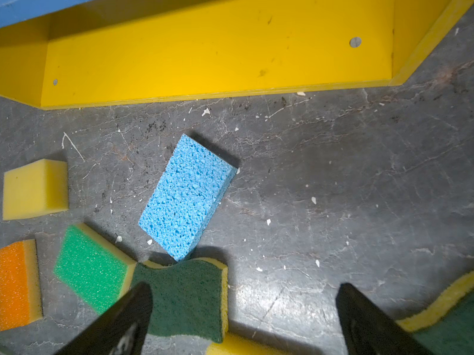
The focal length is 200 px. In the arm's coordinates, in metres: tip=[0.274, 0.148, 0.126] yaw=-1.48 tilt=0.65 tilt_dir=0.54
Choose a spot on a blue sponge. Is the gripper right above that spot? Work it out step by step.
Blue sponge: at (197, 176)
Where the gripper would land: (278, 242)
Error right in the image ≈ -0.088 m
Error up in the image ≈ 0.066 m
Image right, in the arm's axes = (cos(yaw), sin(yaw)) = (cos(-1.48), sin(-1.48)) = (0.091, -0.996)
Image up, in the arm's axes = (-sin(yaw), cos(yaw)) = (0.996, 0.091)
Move = error right × image right + error up × image up = -0.088 × (0.091, -0.996) + 0.066 × (0.996, 0.091) = (0.058, 0.094) m
Target = tip + move = (0.274, 0.148) + (0.058, 0.094) = (0.332, 0.242) m
Length of the move = √(0.058² + 0.094²) = 0.110 m
Lined up (within 0.02 m)? 0.110 ≥ 0.02, so no
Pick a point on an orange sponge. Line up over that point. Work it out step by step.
Orange sponge: at (15, 266)
Where the gripper would land: (278, 242)
Error right in the image ≈ -0.398 m
Error up in the image ≈ -0.052 m
Image right, in the arm's axes = (cos(yaw), sin(yaw)) = (cos(-1.48), sin(-1.48)) = (0.091, -0.996)
Image up, in the arm's axes = (-sin(yaw), cos(yaw)) = (0.996, 0.091)
Move = error right × image right + error up × image up = -0.398 × (0.091, -0.996) + (-0.052) × (0.996, 0.091) = (-0.088, 0.392) m
Target = tip + move = (0.274, 0.148) + (-0.088, 0.392) = (0.186, 0.540) m
Length of the move = √((-0.088)² + 0.392²) = 0.402 m
Already lined up (within 0.02 m)? 0.402 ≥ 0.02, so no
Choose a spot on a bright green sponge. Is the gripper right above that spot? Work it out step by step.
Bright green sponge: at (94, 268)
Where the gripper would land: (278, 242)
Error right in the image ≈ -0.230 m
Error up in the image ≈ -0.038 m
Image right, in the arm's axes = (cos(yaw), sin(yaw)) = (cos(-1.48), sin(-1.48)) = (0.091, -0.996)
Image up, in the arm's axes = (-sin(yaw), cos(yaw)) = (0.996, 0.091)
Move = error right × image right + error up × image up = -0.230 × (0.091, -0.996) + (-0.038) × (0.996, 0.091) = (-0.059, 0.226) m
Target = tip + move = (0.274, 0.148) + (-0.059, 0.226) = (0.215, 0.374) m
Length of the move = √((-0.059)² + 0.226²) = 0.234 m
Lined up (within 0.02 m)? 0.234 ≥ 0.02, so no
